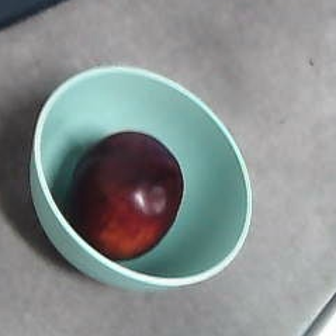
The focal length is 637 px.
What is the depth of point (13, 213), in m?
0.340
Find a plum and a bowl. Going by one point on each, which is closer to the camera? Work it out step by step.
Plum: at (128, 193), depth ≈ 31.0 cm
Bowl: at (215, 224), depth ≈ 34.8 cm
Depths: 31.0 < 34.8
Closer to the camera: plum
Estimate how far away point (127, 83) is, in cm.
34.7
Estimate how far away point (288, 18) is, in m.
0.507
